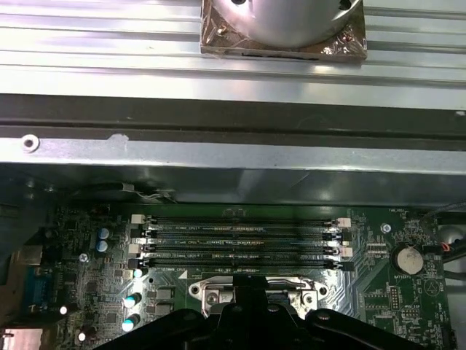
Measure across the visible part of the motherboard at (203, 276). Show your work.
Physical span ~ 30.7 cm
Edges: (28, 276), (443, 276)
Span in pixels = 443 - 28 = 415 px
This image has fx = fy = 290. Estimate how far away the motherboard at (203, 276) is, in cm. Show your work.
Distance from the camera = focal length * physical span / span in pixels = 290 * 30.7 / 415 = 21.5 cm
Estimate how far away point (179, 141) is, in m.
0.077
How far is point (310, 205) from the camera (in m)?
0.226
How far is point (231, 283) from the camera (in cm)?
20.9
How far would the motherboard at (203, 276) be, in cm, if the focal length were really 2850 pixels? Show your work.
Distance from the camera = focal length * physical span / span in pixels = 2850 * 30.7 / 415 = 210.8 cm
